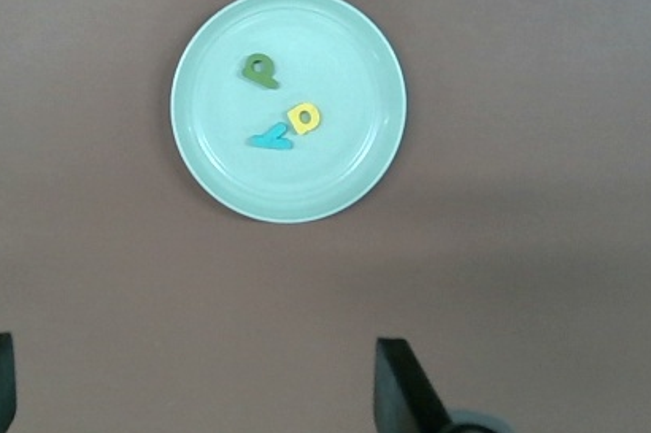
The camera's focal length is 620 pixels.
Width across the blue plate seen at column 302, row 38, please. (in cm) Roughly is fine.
20
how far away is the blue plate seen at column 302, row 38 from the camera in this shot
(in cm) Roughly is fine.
53
